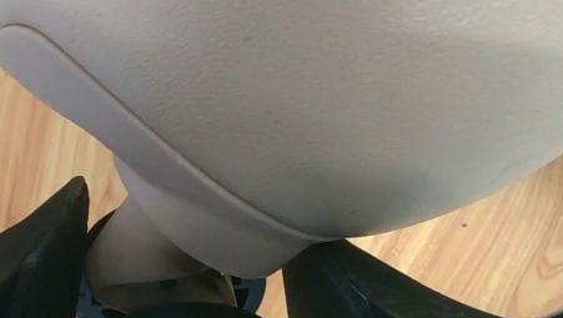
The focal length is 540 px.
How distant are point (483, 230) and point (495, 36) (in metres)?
0.273

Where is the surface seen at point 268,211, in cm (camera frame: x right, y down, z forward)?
(-0.3, 1.0, 10.6)

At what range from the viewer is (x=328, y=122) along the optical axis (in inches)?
3.62

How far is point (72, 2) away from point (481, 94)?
0.066 meters

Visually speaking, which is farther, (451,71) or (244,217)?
(244,217)

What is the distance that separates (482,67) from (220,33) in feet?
0.135

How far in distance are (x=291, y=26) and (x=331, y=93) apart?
1.4 cm

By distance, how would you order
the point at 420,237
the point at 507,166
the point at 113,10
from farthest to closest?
the point at 420,237 → the point at 507,166 → the point at 113,10

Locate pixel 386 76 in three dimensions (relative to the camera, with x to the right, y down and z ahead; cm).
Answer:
(1.6, -1.3, 8.7)

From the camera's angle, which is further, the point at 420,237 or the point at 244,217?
the point at 420,237

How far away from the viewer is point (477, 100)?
3.64 inches

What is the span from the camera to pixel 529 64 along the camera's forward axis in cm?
9.0

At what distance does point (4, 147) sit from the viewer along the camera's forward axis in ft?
1.234

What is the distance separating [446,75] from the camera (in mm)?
88

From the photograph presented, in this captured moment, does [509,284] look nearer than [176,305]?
No

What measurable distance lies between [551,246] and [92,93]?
315 mm

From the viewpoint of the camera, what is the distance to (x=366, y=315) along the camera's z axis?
0.249 feet

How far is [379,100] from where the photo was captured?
90mm

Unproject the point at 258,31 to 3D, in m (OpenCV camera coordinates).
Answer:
(-0.004, -0.019, 0.080)

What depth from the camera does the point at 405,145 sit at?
9.6cm

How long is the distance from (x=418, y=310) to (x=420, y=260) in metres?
0.284

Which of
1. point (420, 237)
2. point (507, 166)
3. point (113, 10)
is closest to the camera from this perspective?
point (113, 10)

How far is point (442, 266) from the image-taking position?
35.1cm
